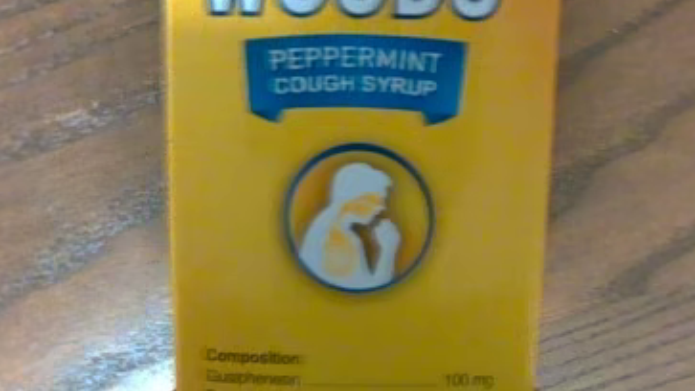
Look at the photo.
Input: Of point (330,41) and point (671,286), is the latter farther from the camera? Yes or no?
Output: yes
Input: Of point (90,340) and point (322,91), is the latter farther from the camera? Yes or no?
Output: no
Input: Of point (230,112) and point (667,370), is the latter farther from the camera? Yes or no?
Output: yes
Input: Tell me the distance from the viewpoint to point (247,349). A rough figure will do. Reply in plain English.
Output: The depth is 7 centimetres.
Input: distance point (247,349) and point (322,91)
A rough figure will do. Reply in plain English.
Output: That's roughly 3 centimetres.
